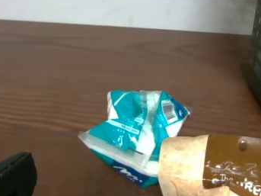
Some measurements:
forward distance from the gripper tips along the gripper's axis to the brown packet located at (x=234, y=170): 9.7 cm
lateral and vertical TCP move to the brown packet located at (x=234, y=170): 7.7 cm right; 10.3 cm down
